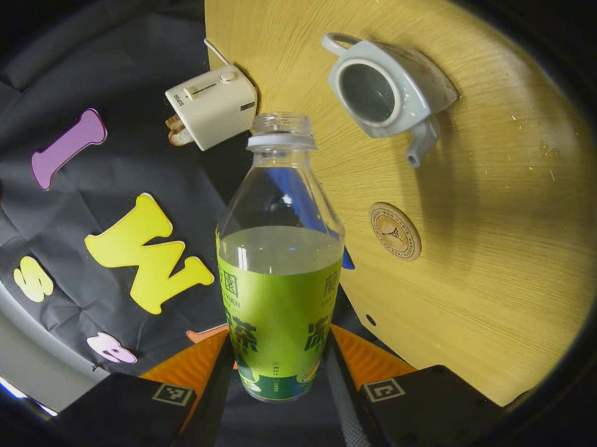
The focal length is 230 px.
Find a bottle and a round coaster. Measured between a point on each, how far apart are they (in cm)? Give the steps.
Bottle: pixel (279, 232), depth ~ 8.3 cm
Round coaster: pixel (399, 230), depth ~ 26.8 cm
Gap across the image ~ 16.3 cm
Depth gap = 26.8 - 8.3 = 18.5 cm
Total distance = sqrt(gap across the image**2 + depth gap**2) = sqrt(16.3**2 + 18.5**2) = 24.7 cm
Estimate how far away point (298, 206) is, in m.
0.086
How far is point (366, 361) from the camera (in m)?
0.088
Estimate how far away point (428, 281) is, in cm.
26.3
